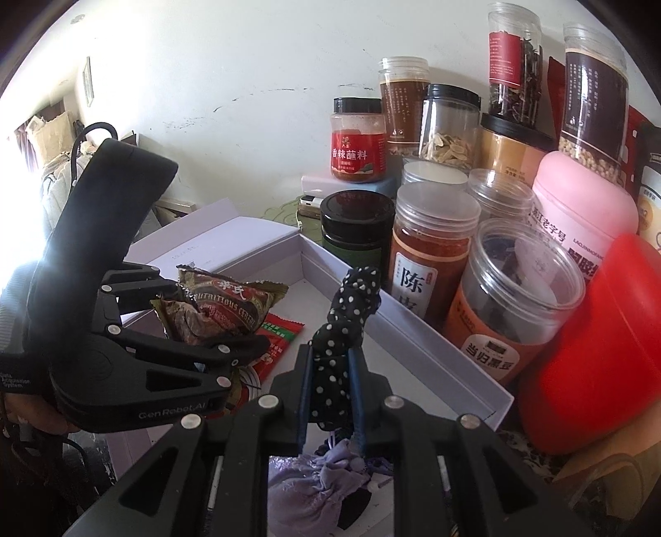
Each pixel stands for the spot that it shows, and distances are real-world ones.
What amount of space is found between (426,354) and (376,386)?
89 mm

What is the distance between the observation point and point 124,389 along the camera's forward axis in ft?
0.214

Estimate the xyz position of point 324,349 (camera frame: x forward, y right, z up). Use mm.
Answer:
(121, -2, -31)

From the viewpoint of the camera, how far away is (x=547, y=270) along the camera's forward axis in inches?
4.64

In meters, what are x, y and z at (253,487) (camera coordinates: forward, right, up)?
(0.042, -0.017, -0.045)

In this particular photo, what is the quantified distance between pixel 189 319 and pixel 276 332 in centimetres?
9.4

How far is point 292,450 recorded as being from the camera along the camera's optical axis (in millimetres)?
63

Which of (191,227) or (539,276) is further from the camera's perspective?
(191,227)

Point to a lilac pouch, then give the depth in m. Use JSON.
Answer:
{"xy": [314, 483], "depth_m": 0.097}

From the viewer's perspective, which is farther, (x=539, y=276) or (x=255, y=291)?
(x=255, y=291)

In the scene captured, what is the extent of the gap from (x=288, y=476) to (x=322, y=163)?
0.407 metres

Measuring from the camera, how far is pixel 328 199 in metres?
0.245

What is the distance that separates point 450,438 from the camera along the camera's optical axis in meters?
0.061

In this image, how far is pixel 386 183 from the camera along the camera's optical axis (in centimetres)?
29.5

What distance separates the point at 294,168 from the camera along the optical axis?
1.370 feet

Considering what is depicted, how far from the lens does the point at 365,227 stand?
211 millimetres

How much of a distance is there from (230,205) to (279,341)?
0.314m

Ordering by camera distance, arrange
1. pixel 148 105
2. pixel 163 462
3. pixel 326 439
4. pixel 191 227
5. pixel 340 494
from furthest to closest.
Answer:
pixel 148 105, pixel 191 227, pixel 326 439, pixel 340 494, pixel 163 462

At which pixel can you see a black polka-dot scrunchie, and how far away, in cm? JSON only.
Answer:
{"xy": [343, 326], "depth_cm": 12.4}
